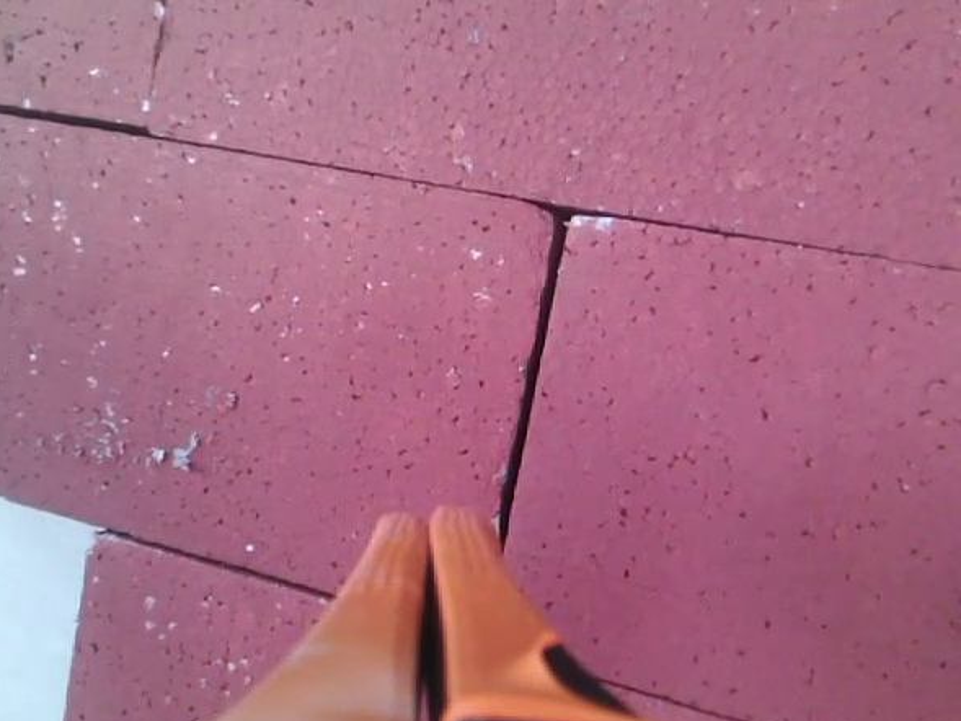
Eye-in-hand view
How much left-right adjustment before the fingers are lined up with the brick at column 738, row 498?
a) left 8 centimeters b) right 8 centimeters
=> b
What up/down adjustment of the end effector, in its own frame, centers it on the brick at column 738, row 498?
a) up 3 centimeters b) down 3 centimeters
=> b
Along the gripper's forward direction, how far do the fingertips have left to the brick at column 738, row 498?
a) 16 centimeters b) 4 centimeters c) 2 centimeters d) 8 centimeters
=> d
